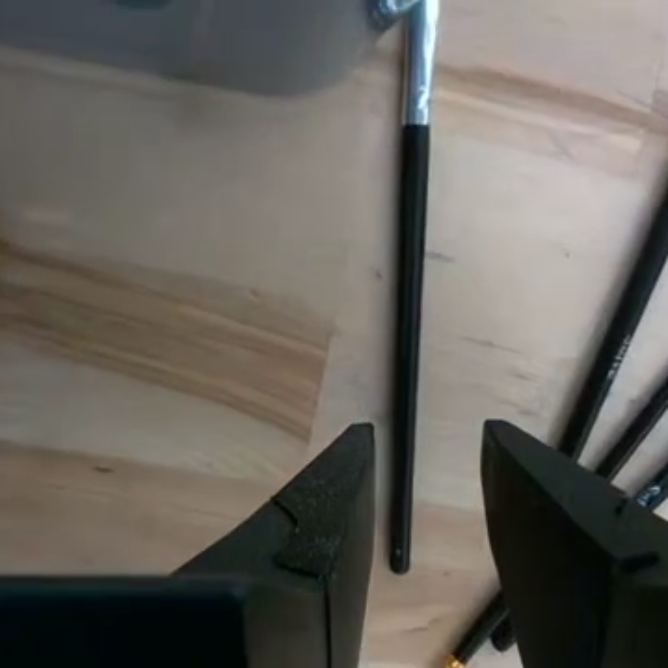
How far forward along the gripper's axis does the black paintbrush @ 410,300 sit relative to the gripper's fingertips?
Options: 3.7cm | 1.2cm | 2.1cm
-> 3.7cm
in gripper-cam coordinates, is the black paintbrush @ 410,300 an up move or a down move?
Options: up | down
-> up
